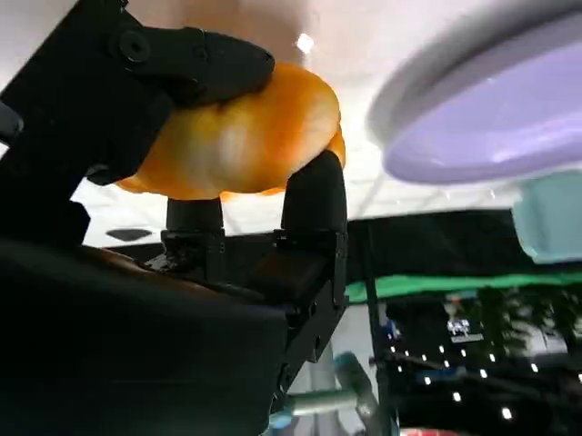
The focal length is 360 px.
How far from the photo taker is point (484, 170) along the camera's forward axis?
1.057 feet

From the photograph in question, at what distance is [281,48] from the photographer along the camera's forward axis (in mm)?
173

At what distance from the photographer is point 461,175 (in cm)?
32.1

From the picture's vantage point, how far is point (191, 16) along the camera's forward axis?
14.8 centimetres
